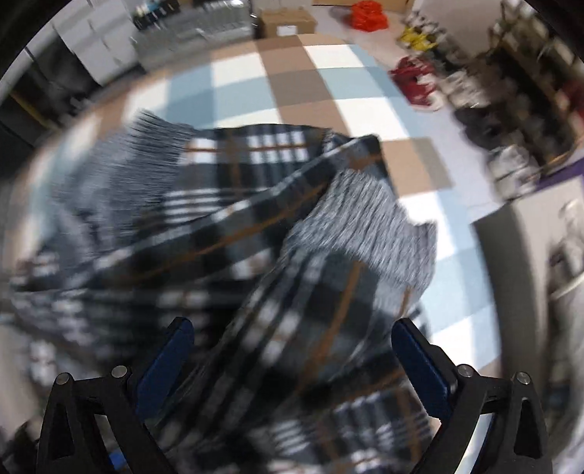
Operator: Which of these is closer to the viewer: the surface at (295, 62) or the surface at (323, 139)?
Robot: the surface at (323, 139)
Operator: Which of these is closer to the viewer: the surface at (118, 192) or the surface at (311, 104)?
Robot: the surface at (118, 192)
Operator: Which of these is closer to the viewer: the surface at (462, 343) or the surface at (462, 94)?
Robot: the surface at (462, 343)
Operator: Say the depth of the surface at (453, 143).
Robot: 74.1 centimeters
